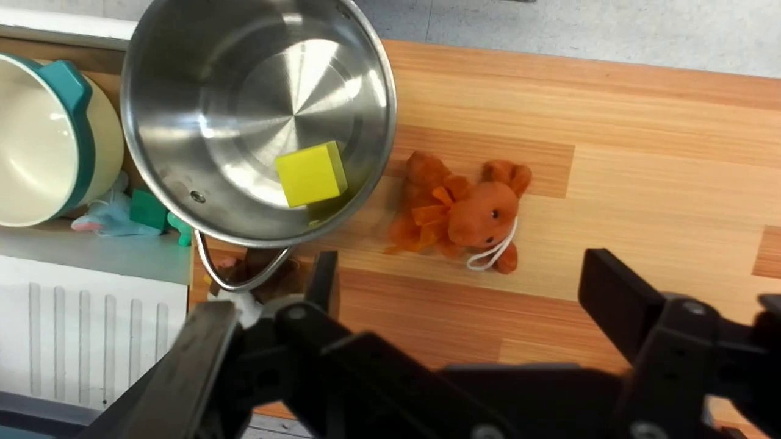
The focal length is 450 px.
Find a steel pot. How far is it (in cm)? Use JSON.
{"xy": [244, 92], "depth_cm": 27.1}
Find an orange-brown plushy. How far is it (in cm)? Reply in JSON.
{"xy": [475, 213], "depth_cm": 24.7}
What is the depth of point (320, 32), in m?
0.242
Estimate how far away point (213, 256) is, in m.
0.293
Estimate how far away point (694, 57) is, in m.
0.760
